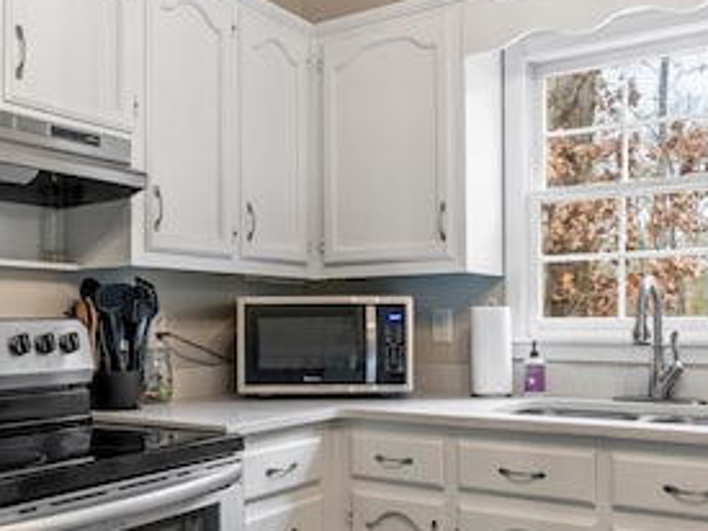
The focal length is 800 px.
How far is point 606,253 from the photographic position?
2718 millimetres

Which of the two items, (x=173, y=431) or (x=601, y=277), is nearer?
(x=173, y=431)

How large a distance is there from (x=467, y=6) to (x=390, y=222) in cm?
74

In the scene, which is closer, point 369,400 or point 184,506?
point 184,506

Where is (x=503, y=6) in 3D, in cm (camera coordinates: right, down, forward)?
(47, -81, 257)

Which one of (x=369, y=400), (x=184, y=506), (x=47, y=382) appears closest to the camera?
(x=184, y=506)

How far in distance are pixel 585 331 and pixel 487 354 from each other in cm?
35

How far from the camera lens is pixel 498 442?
6.85 feet

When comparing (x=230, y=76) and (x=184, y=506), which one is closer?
(x=184, y=506)

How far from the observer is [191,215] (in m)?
2.43

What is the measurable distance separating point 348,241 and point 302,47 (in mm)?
714

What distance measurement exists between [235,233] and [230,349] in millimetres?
528

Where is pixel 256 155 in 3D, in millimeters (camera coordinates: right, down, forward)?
(-324, -359, 2695)

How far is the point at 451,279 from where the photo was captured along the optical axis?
292 cm

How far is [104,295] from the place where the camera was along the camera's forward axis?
2.36 metres

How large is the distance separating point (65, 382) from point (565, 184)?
1.78m

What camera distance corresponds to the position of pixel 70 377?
218 cm

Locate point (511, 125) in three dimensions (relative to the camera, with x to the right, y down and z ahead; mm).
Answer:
(562, -496, 2883)

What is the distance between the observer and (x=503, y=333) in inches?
104

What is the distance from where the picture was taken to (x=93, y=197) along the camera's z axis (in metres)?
2.31

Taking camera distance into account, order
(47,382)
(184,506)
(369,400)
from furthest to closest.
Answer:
(369,400), (47,382), (184,506)

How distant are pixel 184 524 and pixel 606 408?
132cm

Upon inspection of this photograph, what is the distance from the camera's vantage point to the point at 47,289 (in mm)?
2345
